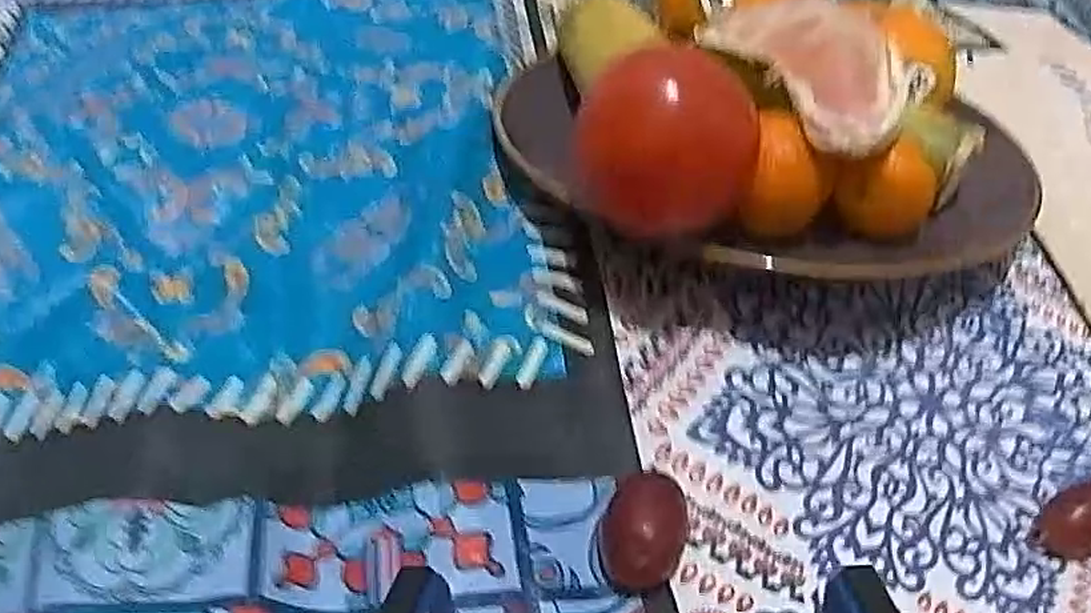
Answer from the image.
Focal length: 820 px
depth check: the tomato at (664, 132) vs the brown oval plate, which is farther the brown oval plate
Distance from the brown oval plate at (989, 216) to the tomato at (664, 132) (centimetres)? approximately 12.9 centimetres
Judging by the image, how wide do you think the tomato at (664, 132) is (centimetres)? approximately 4.5 centimetres
